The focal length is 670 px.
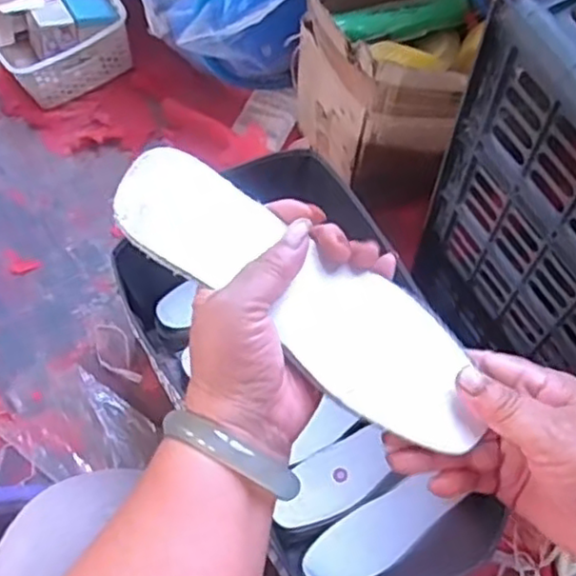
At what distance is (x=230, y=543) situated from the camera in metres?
0.292

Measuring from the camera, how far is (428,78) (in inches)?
29.36

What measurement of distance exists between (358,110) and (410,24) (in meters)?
0.163

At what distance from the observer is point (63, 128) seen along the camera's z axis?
1068 mm

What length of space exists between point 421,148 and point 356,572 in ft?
1.635

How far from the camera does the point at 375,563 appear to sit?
0.699 meters

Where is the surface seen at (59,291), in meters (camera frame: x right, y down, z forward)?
(-0.313, 0.008, 0.934)

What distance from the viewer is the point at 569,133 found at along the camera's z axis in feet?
1.651

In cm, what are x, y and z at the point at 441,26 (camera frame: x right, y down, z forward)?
(19.9, -33.4, 90.0)

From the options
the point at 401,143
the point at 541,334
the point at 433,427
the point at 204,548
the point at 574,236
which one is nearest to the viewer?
the point at 204,548

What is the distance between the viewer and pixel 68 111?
1084 mm

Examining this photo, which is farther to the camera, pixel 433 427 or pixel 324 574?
pixel 324 574

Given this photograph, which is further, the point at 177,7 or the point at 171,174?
the point at 177,7

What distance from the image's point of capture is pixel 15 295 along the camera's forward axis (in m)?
0.929

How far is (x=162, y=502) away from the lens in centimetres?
29.7

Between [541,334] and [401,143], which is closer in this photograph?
[541,334]

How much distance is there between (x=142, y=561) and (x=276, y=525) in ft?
1.484

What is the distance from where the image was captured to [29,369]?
871mm

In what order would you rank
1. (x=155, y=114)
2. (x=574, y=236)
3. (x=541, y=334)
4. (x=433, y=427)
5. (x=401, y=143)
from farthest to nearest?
1. (x=155, y=114)
2. (x=401, y=143)
3. (x=541, y=334)
4. (x=574, y=236)
5. (x=433, y=427)

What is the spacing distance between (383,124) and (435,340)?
1.666 ft

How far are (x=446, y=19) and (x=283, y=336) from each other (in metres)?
0.704

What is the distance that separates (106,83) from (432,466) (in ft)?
3.077

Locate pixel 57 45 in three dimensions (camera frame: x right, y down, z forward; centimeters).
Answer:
(-34.2, -35.7, 105.6)
